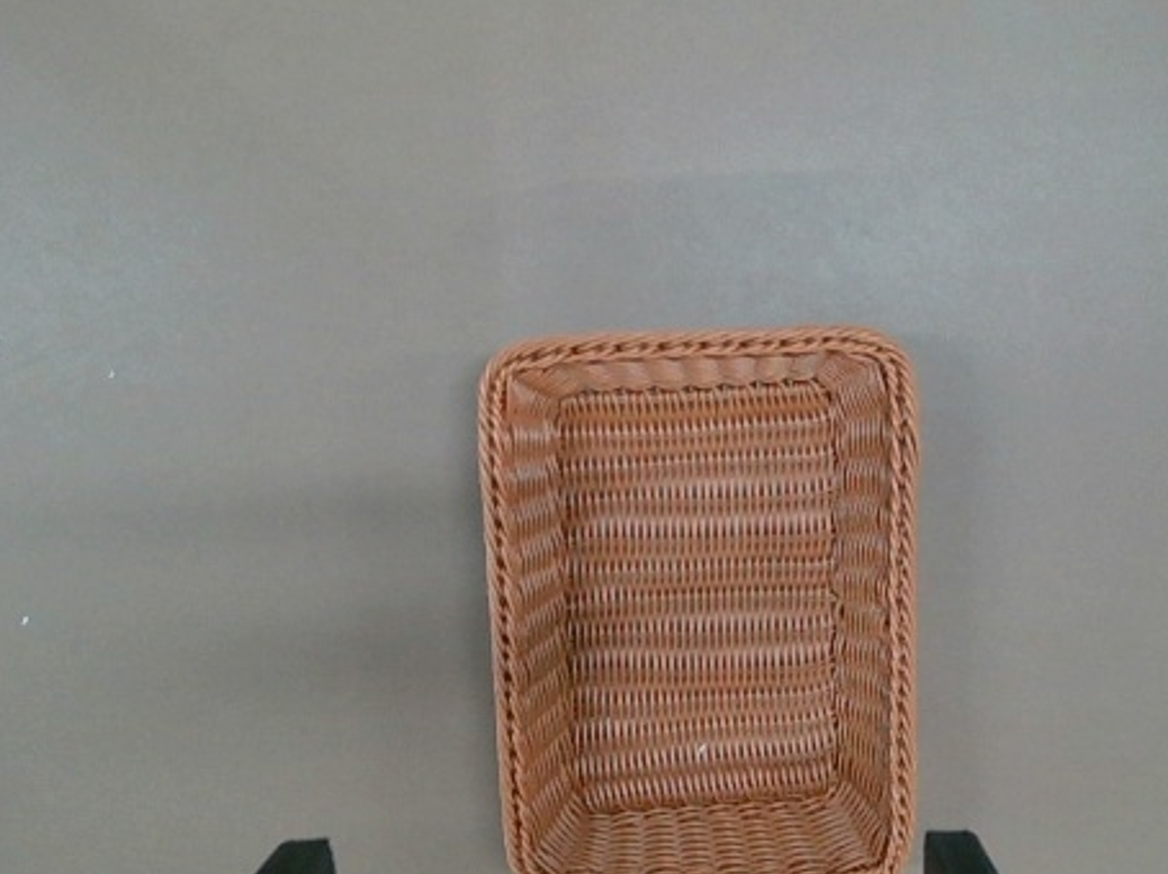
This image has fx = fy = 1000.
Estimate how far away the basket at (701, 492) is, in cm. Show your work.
Physical span ≈ 24.7 cm
Edges: (493, 624), (912, 608)
Span in pixels = √((912 − 493)² + (624 − 608)²) = 419 px
Depth = focal length × physical span ÷ span in pixels = 1000 × 24.7 ÷ 419 = 58.9 cm
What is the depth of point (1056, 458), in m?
0.619
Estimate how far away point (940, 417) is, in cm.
61.5
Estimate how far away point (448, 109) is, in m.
0.588
